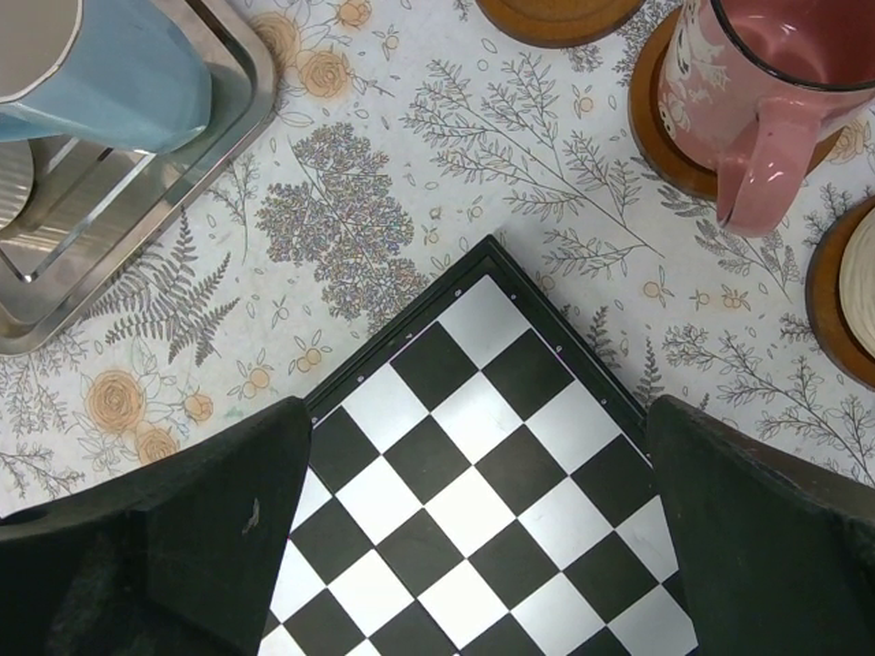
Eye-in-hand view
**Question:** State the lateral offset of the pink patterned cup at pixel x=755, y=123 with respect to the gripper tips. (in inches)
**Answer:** 4.0in right.

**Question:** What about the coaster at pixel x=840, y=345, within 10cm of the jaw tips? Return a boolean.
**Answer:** False

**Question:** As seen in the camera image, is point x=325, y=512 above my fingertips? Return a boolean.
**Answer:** False.

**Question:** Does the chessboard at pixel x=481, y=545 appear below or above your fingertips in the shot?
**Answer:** Below.

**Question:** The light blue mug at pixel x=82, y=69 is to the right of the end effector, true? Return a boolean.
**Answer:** False

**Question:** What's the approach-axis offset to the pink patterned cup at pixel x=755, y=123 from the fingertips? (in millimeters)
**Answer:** About 115mm.

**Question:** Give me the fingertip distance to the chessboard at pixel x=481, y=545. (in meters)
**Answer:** About 0.188m.

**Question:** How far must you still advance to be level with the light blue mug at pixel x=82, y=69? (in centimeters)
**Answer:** About 16.7cm.

